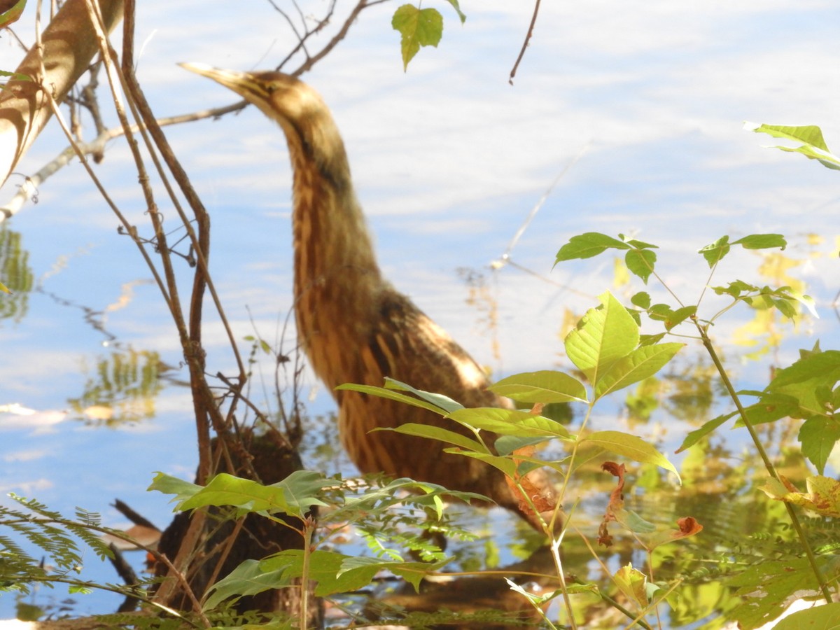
Q1. Tell me how wide the green plant stem near <765, 460> is. (in meters)
A1. It measures about 0.004 metres.

Q2. Determine the distance from the green leaf near <319, 571> to the green plant stem near <765, 460>. (in meters)
A2. 0.349 metres

Q3. Please estimate the real-world length of the green leaf near <319, 571>, taking its longest visible dimension. (in meters)
A3. About 0.172 metres, I think.

